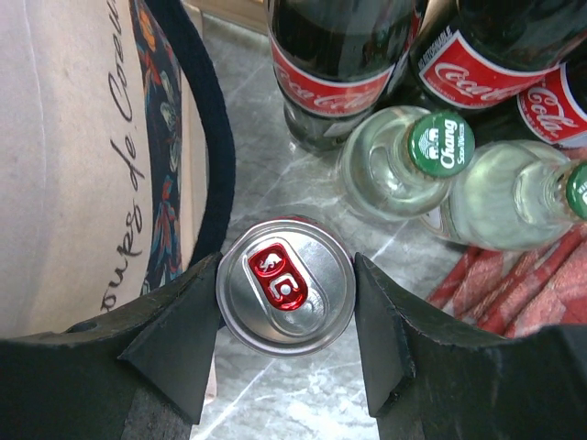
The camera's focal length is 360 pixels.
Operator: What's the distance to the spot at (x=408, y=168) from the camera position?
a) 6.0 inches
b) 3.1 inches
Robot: a
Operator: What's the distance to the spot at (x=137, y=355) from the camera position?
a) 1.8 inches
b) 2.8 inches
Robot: b
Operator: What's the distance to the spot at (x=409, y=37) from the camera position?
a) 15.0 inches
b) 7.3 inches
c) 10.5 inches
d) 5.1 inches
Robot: d
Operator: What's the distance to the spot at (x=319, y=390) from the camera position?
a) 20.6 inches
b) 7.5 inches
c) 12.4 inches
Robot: c
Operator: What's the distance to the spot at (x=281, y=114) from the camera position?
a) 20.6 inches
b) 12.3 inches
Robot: b
